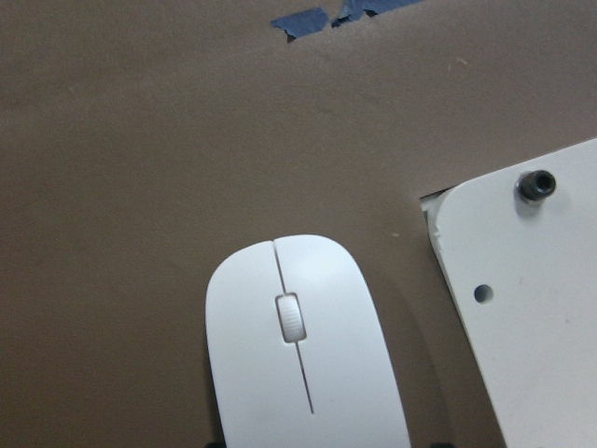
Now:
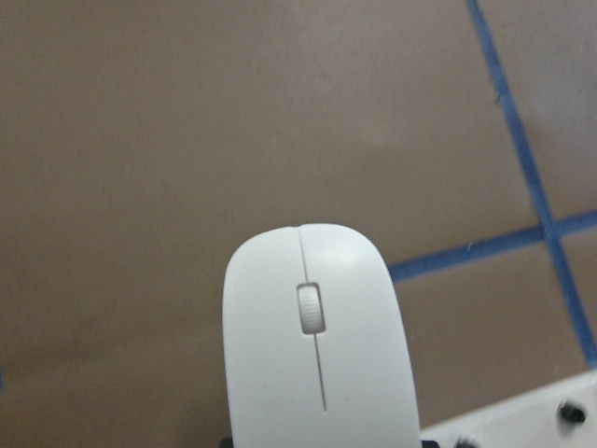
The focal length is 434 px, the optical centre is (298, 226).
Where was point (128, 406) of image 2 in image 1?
[80, 174]
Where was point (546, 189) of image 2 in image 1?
out of view
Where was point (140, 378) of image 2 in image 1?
[92, 139]
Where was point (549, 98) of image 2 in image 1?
out of view
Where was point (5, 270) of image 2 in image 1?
out of view
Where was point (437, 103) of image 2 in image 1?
out of view
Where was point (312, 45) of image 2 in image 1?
out of view
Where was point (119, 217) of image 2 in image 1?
out of view
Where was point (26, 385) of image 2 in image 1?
out of view
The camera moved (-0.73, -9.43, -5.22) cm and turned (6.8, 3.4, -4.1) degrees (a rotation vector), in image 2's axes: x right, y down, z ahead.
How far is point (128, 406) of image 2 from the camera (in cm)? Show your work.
In image 1: (80, 174)
Lens distortion: small
Corrected for the turn = (80, 174) rotated by (-6.8, -3.4, 4.1) degrees = (52, 208)
Parallax in y = 208 - 406 = -198 px
Pixels from centre = 208 - 226 = -18 px
Depth = (focal length * move down - pixels from centre * move ahead) / parallax = (434 * (-9.43) - (-18) * (-5.22)) / (-198) = (-4092.62 - 93.96) / (-198) = -4186.58 / (-198) = 21.1 cm
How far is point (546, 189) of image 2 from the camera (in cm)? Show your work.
In image 1: out of view, so can't triangulate
Depth ≈ 25.9 cm
